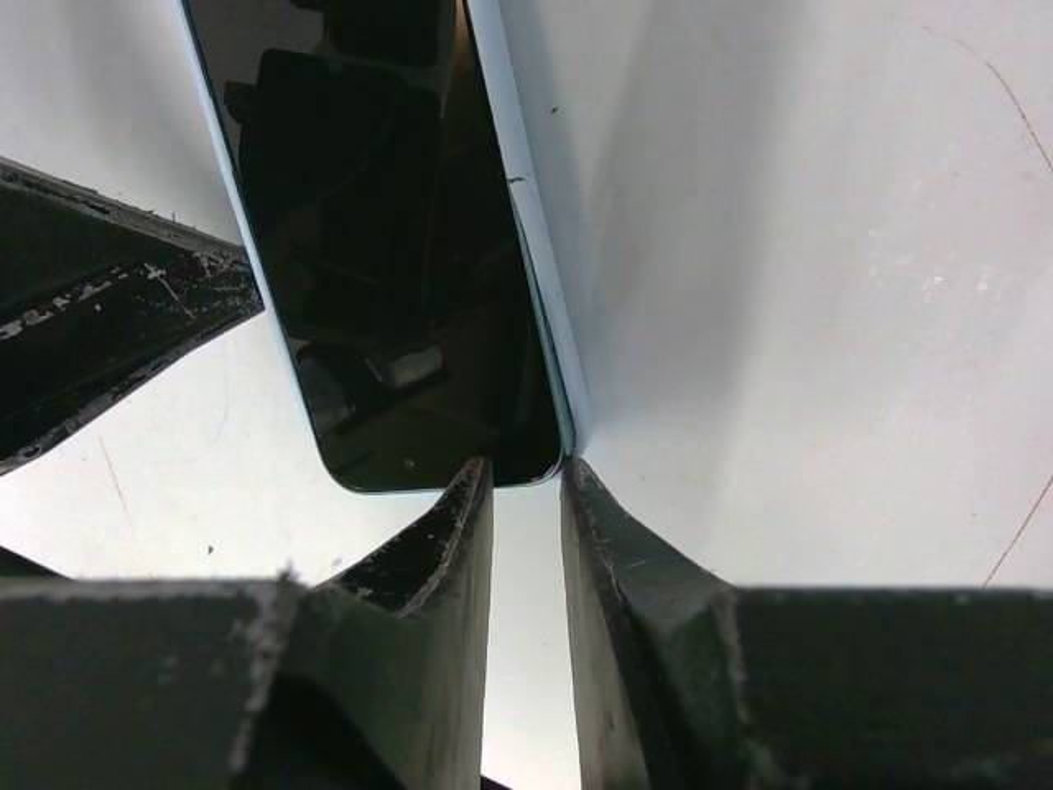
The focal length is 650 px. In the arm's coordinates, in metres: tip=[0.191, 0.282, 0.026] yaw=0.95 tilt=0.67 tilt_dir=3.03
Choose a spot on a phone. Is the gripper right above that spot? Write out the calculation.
Phone: at (356, 140)
Going straight down, the gripper lands at: (534, 466)
Gap right in the image ≈ -0.040 m
Gap up in the image ≈ 0.073 m
Image right, in the arm's axes = (cos(yaw), sin(yaw)) = (cos(0.95), sin(0.95)) = (0.582, 0.813)
Image up, in the arm's axes = (-sin(yaw), cos(yaw)) = (-0.813, 0.582)
Move = gap right * image right + gap up * image up = -0.040 * (0.582, 0.813) + 0.073 * (-0.813, 0.582) = (-0.083, 0.010) m
Target = tip + move = (0.191, 0.282) + (-0.083, 0.010) = (0.108, 0.292) m
Length of the move = sqrt((-0.083)^2 + 0.010^2) = 0.084 m
Lined up (within 0.02 m)? 0.084 >= 0.02, so no
